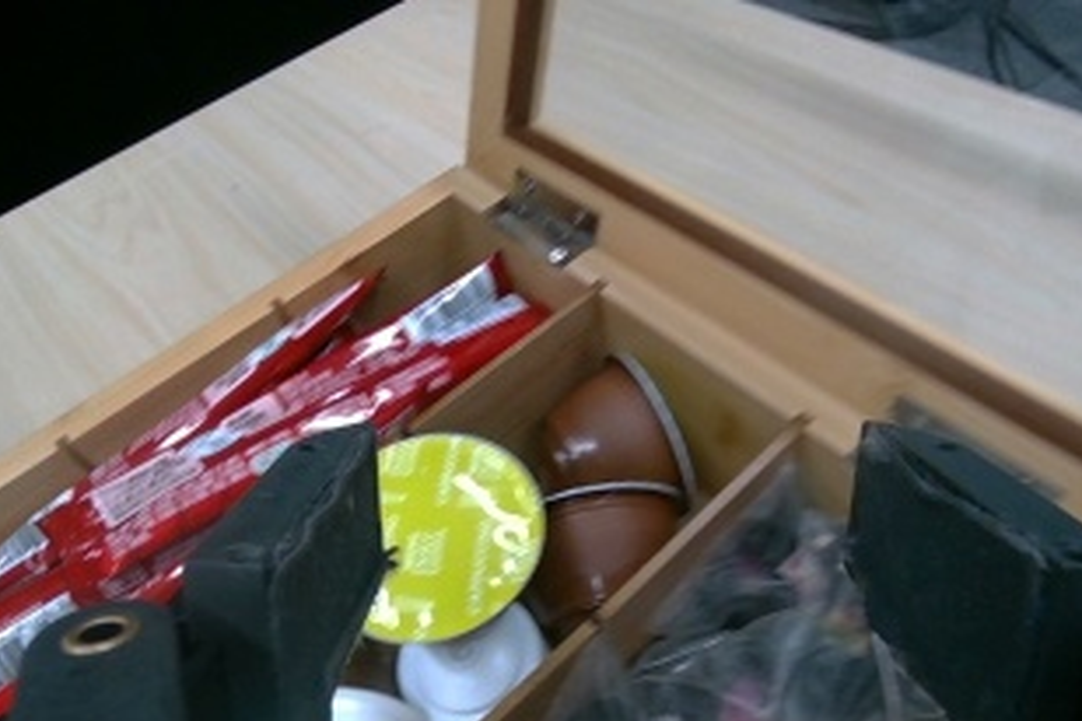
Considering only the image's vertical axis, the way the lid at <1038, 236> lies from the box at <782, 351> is up.
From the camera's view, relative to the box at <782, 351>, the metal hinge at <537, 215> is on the left.
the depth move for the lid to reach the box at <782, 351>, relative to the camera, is closer
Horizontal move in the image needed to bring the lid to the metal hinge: left.
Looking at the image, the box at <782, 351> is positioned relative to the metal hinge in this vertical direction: down.
